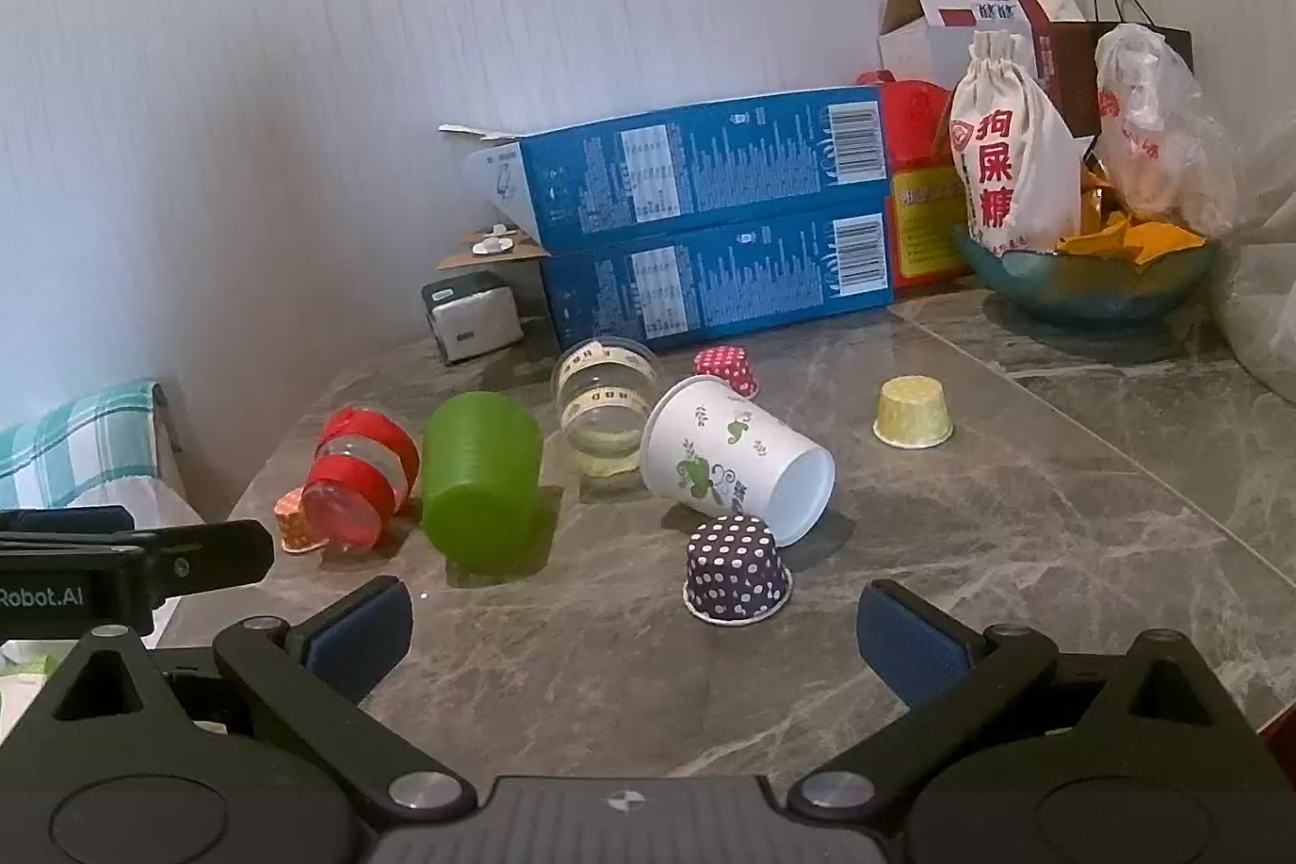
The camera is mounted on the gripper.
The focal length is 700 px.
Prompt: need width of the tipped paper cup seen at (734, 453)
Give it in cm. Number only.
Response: 5.8

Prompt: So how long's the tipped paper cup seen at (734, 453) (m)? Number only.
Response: 0.100

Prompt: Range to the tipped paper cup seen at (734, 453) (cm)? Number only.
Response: 32.2

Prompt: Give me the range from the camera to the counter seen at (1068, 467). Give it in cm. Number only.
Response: 33.3

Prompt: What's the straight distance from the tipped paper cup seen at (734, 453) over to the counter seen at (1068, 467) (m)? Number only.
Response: 0.192

